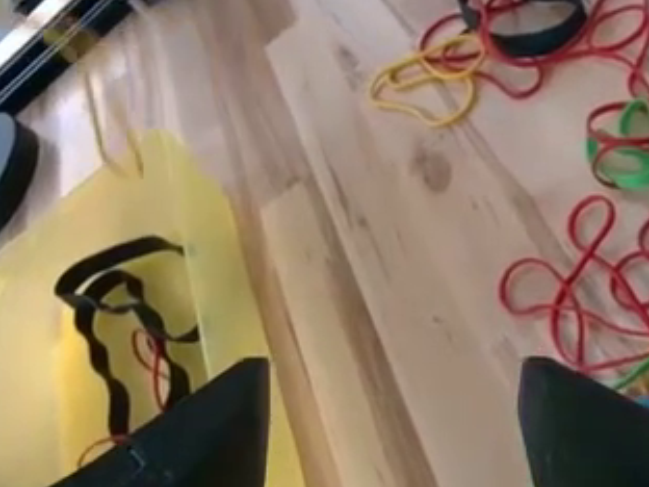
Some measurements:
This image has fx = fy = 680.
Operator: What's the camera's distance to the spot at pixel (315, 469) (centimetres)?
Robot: Around 31.9 centimeters.
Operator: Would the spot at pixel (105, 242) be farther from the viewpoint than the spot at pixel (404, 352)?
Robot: Yes.
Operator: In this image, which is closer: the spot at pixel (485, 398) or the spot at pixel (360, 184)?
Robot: The spot at pixel (485, 398).
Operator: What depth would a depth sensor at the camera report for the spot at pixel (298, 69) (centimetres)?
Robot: Around 47.5 centimeters.
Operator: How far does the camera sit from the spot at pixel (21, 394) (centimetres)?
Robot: Around 44.0 centimeters.
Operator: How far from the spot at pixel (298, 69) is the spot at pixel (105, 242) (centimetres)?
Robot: Around 17.9 centimeters.
